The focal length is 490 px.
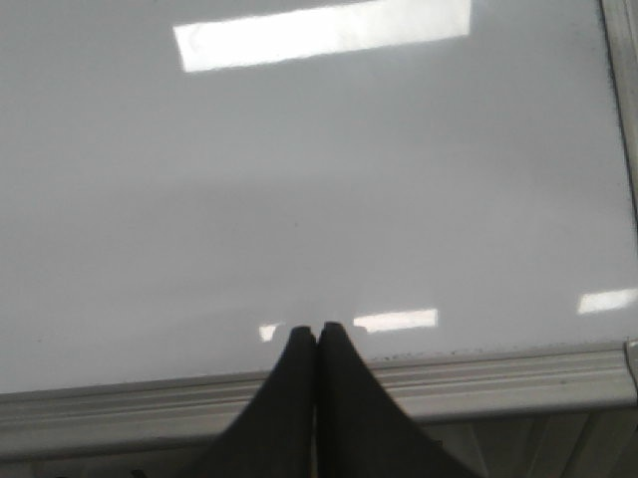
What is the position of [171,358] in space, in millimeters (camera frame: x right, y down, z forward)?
(-74, 63, 239)

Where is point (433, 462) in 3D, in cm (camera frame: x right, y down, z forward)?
(1.4, 3.0, 6.4)

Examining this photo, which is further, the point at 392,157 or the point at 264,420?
the point at 392,157

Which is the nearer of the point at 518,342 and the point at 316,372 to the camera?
the point at 316,372

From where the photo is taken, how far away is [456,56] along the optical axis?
239mm

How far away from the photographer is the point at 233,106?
24.1cm

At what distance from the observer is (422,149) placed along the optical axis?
0.241m

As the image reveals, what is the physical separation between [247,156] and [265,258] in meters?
0.051

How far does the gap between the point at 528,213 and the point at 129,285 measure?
20.0 centimetres

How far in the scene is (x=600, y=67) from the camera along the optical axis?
0.794 feet

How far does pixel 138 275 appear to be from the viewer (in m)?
0.241

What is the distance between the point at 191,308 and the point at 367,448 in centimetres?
18.7

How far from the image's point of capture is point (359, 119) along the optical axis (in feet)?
0.790

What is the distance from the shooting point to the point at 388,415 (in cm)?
7.7

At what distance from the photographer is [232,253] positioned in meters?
0.243

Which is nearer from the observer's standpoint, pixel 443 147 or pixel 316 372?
pixel 316 372

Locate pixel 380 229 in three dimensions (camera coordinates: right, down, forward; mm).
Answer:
(28, 0, 242)

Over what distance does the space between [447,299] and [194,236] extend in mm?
128

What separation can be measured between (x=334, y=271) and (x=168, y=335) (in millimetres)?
87

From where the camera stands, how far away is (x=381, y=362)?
0.771 ft

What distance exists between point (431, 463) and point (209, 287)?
0.626 ft
